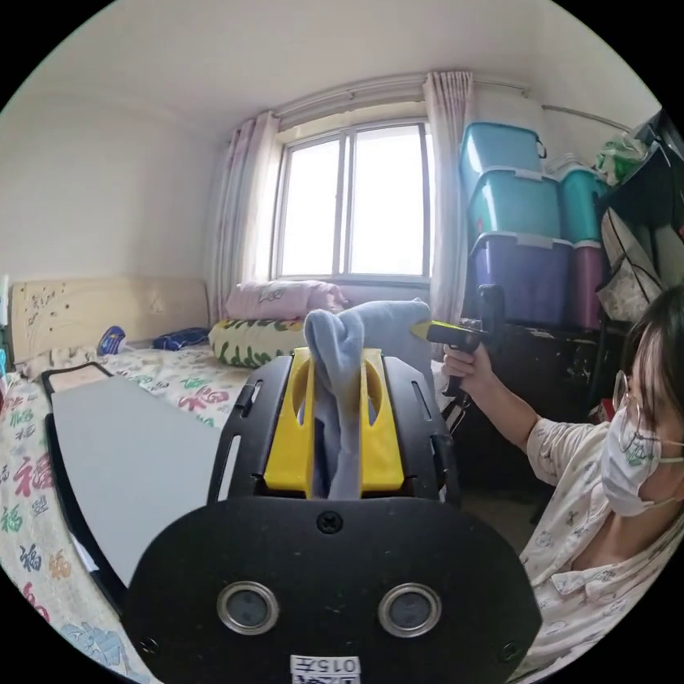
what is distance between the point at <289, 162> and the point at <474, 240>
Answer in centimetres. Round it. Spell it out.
one hundred ninety-four centimetres
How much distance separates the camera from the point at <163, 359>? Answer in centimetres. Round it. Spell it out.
one hundred twenty-two centimetres
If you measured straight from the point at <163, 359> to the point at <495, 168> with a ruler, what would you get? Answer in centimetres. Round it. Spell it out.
two hundred six centimetres
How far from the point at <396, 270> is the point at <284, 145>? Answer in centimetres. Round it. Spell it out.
one hundred seventy-eight centimetres
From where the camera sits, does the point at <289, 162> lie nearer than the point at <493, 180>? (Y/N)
N
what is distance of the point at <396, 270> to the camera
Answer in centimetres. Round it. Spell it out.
one hundred sixty-three centimetres
